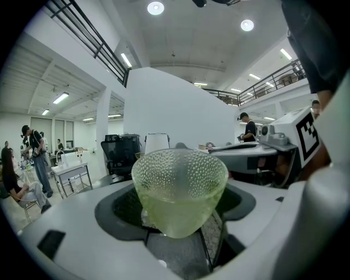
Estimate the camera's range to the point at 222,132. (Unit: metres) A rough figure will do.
2.7 metres
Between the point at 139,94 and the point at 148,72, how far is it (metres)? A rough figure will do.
1.0 metres
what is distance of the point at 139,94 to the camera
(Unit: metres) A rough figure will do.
2.5 metres
